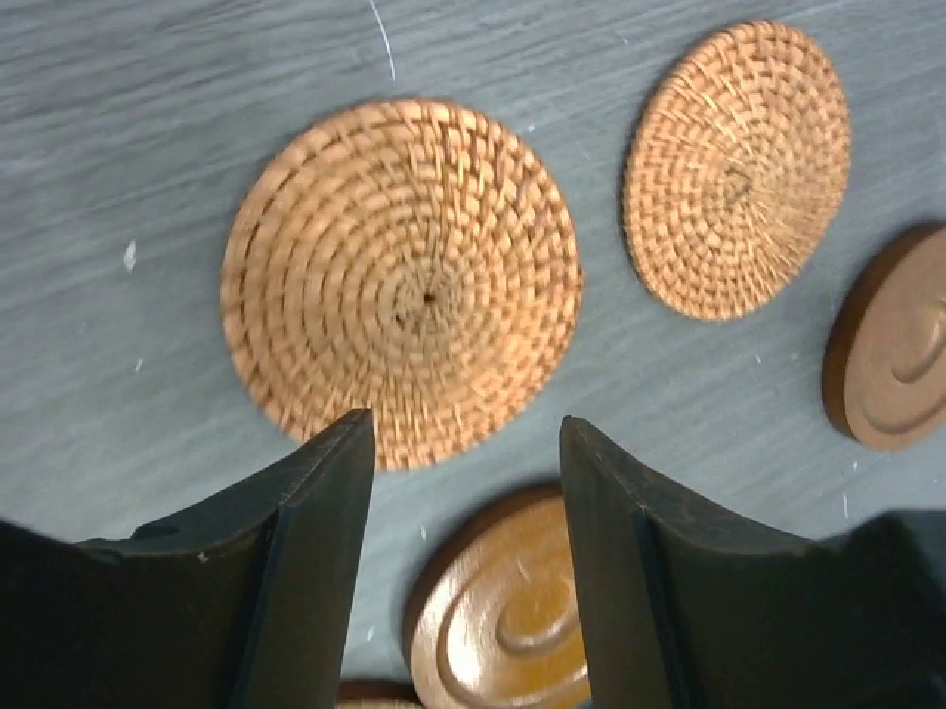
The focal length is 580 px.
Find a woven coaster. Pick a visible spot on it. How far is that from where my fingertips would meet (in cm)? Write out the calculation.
Where the fingertips would meet: pixel (464, 422), depth ≈ 14.9 cm
Woven coaster: pixel (402, 276), depth ≈ 16.2 cm
Forward = object depth − fingertip depth = 16.2 − 14.9 = 1.3 cm
Right of the fingertips ≈ -1.7 cm
Down from the fingertips ≈ -3.9 cm
Straight-line distance = √(forward² + right² + down²) = √(1.3² + (-1.7)² + (-3.9)²) = 4.4 cm
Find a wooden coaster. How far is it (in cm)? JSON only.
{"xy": [884, 358], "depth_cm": 25.9}
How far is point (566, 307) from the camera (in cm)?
18.6
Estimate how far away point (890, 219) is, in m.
0.242
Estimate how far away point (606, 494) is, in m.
0.094
